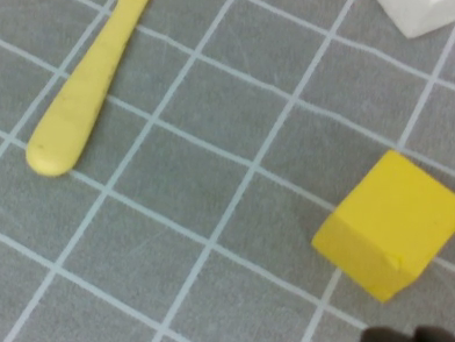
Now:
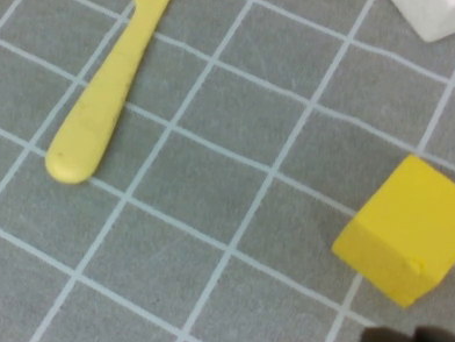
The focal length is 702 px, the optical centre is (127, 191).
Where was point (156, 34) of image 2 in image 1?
[138, 26]
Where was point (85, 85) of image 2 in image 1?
[66, 77]
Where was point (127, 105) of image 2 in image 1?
[108, 97]
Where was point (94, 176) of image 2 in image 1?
[75, 168]
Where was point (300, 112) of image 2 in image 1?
[281, 107]
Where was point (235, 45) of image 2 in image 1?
[217, 39]
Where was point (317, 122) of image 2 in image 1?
[298, 117]
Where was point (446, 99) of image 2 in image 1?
[426, 95]
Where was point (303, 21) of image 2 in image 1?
[286, 15]
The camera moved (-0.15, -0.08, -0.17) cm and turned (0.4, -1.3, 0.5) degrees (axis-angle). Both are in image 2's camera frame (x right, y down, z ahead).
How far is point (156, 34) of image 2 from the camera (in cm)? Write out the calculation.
In image 1: (138, 26)
Lens distortion: small
With the camera's turn undone = (138, 26) rotated by (-0.4, 1.3, -0.5) degrees = (152, 31)
Parallax in x = 152 - 156 = -4 px, too small to triangulate
Depth ≈ 31.5 cm
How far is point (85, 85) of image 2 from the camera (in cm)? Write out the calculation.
In image 1: (66, 77)
Lens distortion: small
With the camera's turn undone = (66, 77) rotated by (-0.4, 1.3, -0.5) degrees = (81, 83)
Parallax in x = 81 - 85 = -4 px, too small to triangulate
Depth ≈ 30.5 cm
